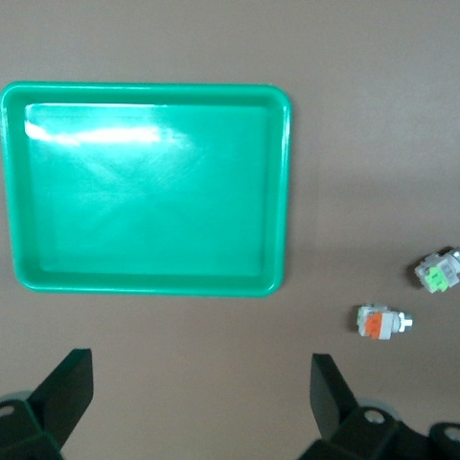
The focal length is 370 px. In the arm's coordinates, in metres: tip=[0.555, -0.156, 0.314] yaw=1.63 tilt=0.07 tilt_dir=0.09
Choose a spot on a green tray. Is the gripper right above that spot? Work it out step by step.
Green tray: at (149, 189)
Going straight down, the gripper lands at: (217, 243)
Gap right in the picture ≈ -0.084 m
Gap up in the picture ≈ 0.070 m
Picture right, in the arm's axes = (cos(yaw), sin(yaw)) = (cos(1.63), sin(1.63)) = (-0.059, 0.998)
Picture up, in the arm's axes = (-sin(yaw), cos(yaw)) = (-0.998, -0.059)
Move = gap right · picture right + gap up · picture up = -0.084 · (-0.059, 0.998) + 0.070 · (-0.998, -0.059) = (-0.065, -0.088) m
Target = tip + move = (0.555, -0.156) + (-0.065, -0.088) = (0.490, -0.244) m
Length of the move = √((-0.065)² + (-0.088)²) = 0.109 m
Lined up (within 0.02 m)? 0.109 ≥ 0.02, so no
